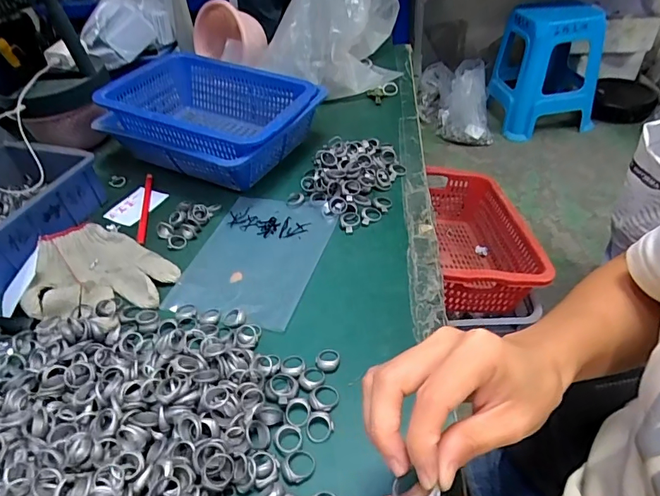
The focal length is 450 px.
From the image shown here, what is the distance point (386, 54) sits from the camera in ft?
3.018

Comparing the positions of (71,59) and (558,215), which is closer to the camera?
(71,59)

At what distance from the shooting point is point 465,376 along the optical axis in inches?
8.39

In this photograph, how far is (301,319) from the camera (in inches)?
17.48

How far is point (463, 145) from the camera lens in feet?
6.665

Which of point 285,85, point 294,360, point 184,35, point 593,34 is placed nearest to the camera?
point 294,360

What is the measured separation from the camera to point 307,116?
636 millimetres

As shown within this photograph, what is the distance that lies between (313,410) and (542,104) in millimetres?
2002

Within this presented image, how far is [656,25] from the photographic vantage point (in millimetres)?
2125

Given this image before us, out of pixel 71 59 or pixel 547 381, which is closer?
pixel 547 381

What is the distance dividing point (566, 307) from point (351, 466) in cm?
20.1

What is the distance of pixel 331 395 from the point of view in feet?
1.233

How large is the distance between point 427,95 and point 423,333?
80.74 inches

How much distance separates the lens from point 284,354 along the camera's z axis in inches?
16.22

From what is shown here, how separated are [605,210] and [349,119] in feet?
4.179

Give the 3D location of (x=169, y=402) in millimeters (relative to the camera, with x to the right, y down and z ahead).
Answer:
(-131, 126, 364)

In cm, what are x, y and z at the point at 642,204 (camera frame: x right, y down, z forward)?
(64.9, -9.1, 92.7)

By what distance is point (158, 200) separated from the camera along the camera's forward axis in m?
0.635

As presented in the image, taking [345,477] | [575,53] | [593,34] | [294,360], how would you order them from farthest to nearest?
[575,53]
[593,34]
[294,360]
[345,477]

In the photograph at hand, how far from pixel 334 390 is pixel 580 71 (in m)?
2.389

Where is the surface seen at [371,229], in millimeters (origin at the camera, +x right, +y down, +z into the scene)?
(49, -22, 534)

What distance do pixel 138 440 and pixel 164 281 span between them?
7.62 inches
